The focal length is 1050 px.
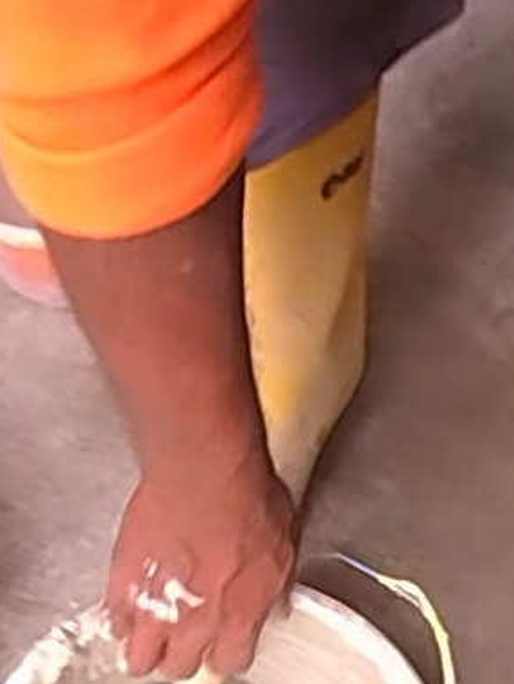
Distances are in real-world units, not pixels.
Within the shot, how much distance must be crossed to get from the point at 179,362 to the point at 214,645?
0.20 meters

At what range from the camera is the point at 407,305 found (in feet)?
3.28

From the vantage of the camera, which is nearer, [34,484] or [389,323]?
[34,484]

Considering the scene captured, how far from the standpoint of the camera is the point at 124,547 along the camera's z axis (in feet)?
1.74

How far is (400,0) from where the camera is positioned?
58.9cm

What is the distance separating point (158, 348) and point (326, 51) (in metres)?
0.23

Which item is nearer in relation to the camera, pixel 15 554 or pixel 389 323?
pixel 15 554

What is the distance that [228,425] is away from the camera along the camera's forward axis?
18.23 inches

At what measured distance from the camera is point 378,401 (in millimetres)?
934

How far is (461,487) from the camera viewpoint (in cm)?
90.7

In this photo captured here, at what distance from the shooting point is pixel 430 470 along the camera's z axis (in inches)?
35.90

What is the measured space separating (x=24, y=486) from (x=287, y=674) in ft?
1.00

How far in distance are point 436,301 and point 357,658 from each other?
44.8 centimetres

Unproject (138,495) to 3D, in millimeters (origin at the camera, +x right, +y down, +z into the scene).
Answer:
(-59, 77, 522)

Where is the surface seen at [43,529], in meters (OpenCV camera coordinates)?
(-0.174, 0.153, 0.850)

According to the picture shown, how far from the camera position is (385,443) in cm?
91.6

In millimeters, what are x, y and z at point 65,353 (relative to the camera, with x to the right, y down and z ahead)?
(-171, 12, 955)

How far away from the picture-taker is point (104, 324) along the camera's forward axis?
1.421ft

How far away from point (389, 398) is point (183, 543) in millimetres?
459

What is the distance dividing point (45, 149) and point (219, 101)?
0.06 metres
